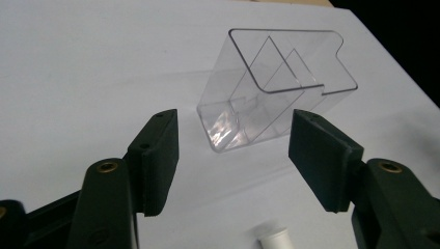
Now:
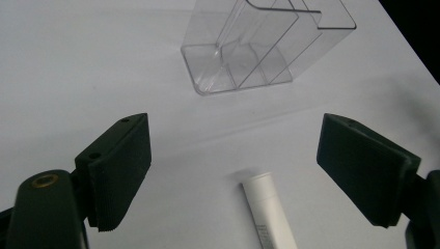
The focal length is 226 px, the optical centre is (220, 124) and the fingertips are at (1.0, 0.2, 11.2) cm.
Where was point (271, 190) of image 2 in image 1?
[289, 248]
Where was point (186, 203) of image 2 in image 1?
out of view
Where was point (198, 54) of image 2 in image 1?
[213, 112]
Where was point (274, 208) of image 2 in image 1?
out of view
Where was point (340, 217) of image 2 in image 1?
out of view
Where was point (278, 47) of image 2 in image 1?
[288, 110]
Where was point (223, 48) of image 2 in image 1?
[236, 105]
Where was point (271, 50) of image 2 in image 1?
[282, 113]
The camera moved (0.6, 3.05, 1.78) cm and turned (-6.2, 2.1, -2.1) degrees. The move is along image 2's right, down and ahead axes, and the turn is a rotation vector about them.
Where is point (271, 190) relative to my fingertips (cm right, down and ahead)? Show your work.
In image 1: (289, 248)
Lens distortion: small
Corrected for the turn = (289, 248) rotated by (6.2, -2.1, 2.1) degrees = (273, 219)
Parallax in y = 219 − 190 = 29 px
Pixels from centre = 219 − 124 = 95 px
Depth = (focal length × move down − pixels from centre × move ahead) / parallax = (226 × 3.05 − 95 × 1.78) / 29 = (689.3 − 169.1) / 29 = 520.2 / 29 = 17.9 cm
Right of the camera = (x − centre x) × depth / focal length = (271 − 220) × 17.9 / 226 = 4.0 cm
Down from the camera = (y − centre y) × depth / focal length = (190 − 124) × 17.9 / 226 = 5.2 cm
Offset = (right, down, depth) − fingertips = (4.0, 5.2, 17.9) − (1.0, 0.2, 11.2) = (3.0, 5.0, 6.7) cm
Would the fingertips close on that exact spot? no
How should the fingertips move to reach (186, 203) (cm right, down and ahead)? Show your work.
In image 1: out of view, so can't triangulate
Estimated depth ≈ 17.2 cm
Right of the camera = (x − centre x) × depth / focal length = (186 − 220) × 17.2 / 226 = -2.6 cm
Down from the camera = (y − centre y) × depth / focal length = (203 − 124) × 17.2 / 226 = 6.0 cm
Offset = (right, down, depth) − fingertips = (-2.6, 6.0, 17.2) − (1.0, 0.2, 11.2) = (-3.6, 5.8, 6.0) cm
Would the fingertips close on that exact spot? no
